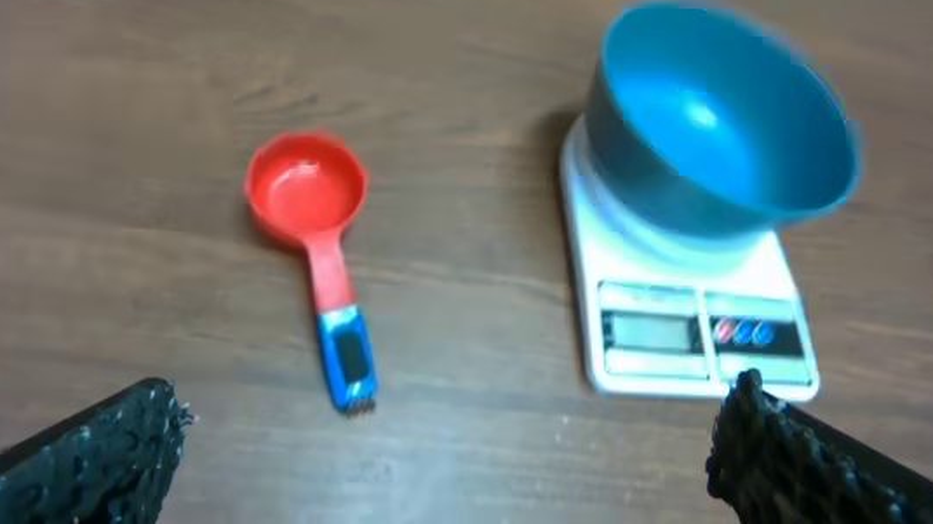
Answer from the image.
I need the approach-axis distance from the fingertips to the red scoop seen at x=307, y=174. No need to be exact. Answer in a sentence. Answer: The forward offset of the red scoop seen at x=307, y=174 from the gripper's fingertips along the tool axis is 24 cm.
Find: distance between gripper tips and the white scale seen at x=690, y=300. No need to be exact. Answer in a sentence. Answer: The white scale seen at x=690, y=300 is located 29 cm from the end effector's fingertips.
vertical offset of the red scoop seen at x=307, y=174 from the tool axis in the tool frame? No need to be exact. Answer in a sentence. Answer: In the gripper frame, the vertical correction needed to align with the red scoop seen at x=307, y=174 is 5 cm down.
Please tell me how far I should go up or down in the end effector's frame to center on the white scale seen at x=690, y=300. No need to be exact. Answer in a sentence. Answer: The up/down offset of the white scale seen at x=690, y=300 from the tool axis, in the end effector's frame, is 13 cm down.
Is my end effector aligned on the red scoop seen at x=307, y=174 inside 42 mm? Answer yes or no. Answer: no
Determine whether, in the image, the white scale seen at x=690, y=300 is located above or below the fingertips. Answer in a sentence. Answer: In the image, the white scale seen at x=690, y=300 is above the fingertips.
